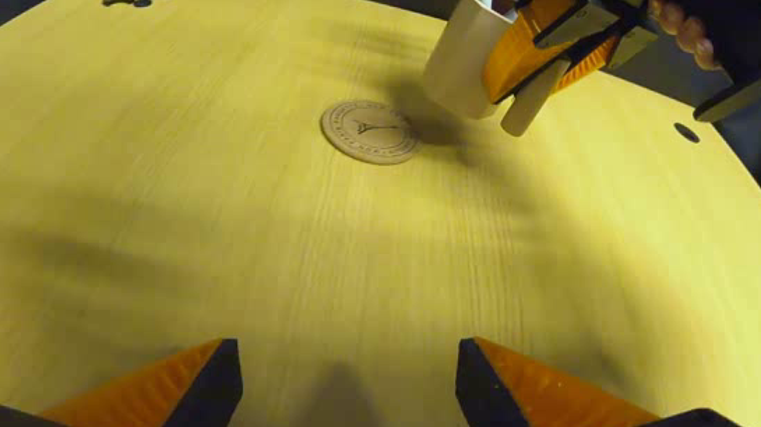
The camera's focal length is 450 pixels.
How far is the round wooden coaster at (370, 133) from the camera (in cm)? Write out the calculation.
Real span ≈ 8.9 cm
Edge pixels: (320, 121), (419, 143)
Span in pixels = sqrt((419 - 320)^2 + (143 - 121)^2) = 101 px
Distance from the camera = focal length * real span / span in pixels = 450 * 8.9 / 101 = 39.7 cm
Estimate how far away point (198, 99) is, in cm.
36.5
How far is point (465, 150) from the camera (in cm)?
39.7
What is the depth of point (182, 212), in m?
0.269
